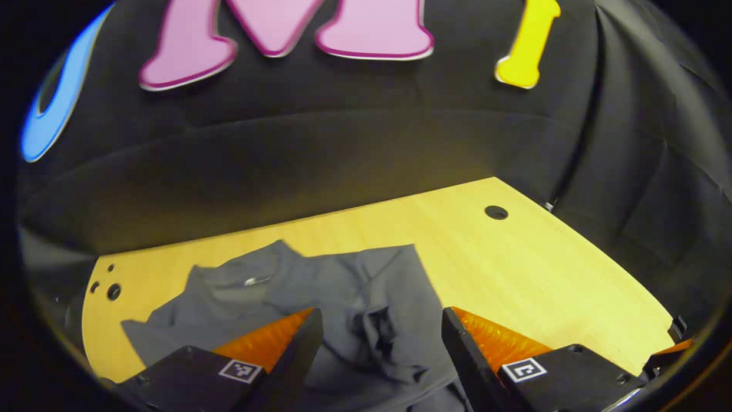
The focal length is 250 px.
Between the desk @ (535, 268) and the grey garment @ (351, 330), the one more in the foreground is the grey garment.
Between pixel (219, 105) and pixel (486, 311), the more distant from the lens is pixel (486, 311).
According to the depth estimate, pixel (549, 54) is 28.9 cm from the camera.
